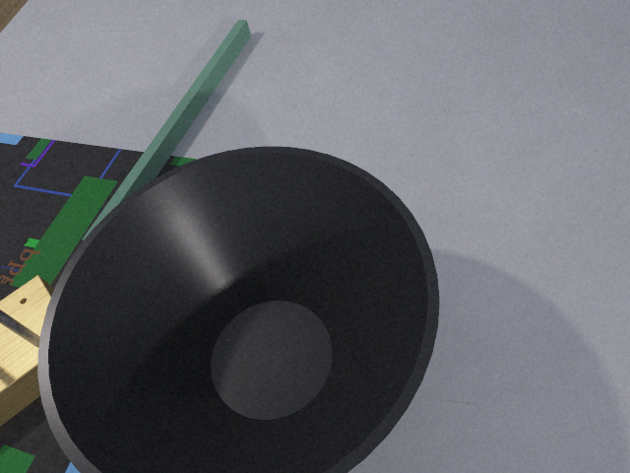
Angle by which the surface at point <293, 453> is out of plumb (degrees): 34 degrees
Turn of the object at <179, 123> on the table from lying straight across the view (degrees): 70 degrees
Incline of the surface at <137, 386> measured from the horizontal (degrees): 56 degrees
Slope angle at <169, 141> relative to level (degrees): 89 degrees
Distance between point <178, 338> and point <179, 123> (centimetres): 20.4 centimetres
